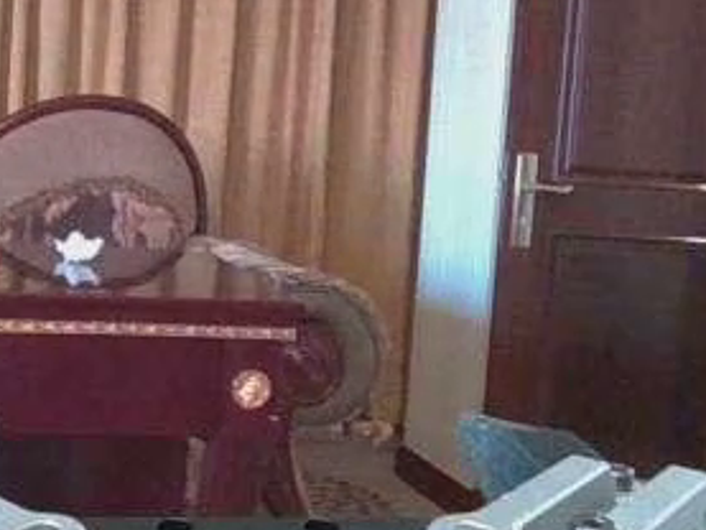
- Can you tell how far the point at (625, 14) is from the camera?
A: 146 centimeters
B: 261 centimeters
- B: 261 centimeters
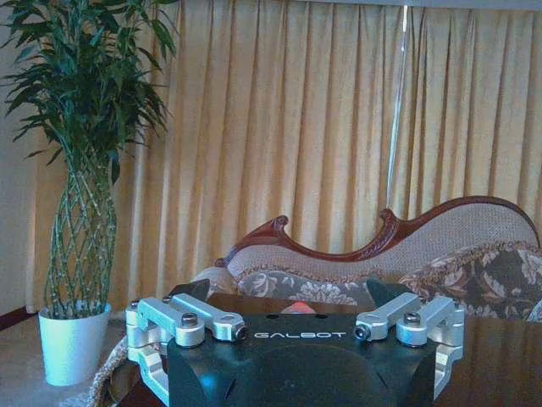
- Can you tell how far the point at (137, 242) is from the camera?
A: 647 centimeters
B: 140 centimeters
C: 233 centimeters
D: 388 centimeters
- C: 233 centimeters
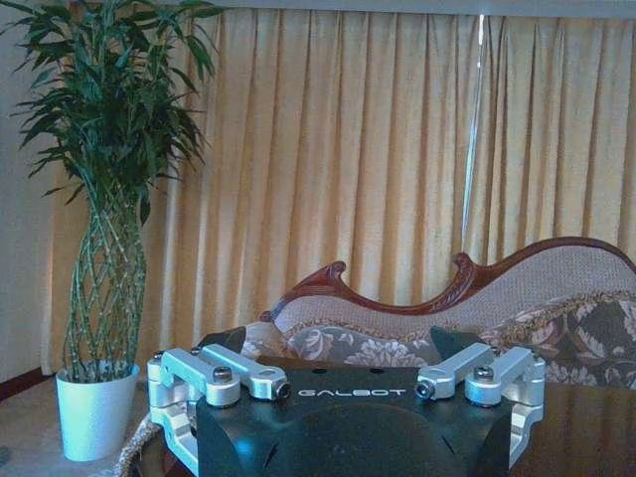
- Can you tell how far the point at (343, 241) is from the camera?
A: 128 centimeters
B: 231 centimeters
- B: 231 centimeters
